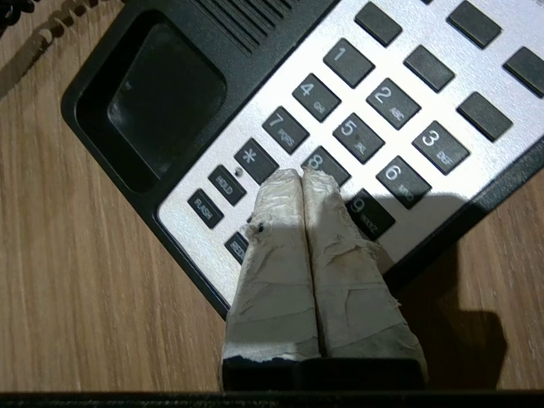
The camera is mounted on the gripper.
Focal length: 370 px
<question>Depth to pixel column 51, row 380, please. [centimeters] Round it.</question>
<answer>20 cm</answer>
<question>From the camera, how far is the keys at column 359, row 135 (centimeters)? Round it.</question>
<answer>12 cm</answer>
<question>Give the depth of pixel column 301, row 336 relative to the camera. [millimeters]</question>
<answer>68 mm</answer>
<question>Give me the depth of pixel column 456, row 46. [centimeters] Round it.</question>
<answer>11 cm</answer>
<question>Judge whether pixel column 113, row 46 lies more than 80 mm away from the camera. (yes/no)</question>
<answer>Yes</answer>
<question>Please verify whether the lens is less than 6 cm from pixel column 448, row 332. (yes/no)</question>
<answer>No</answer>
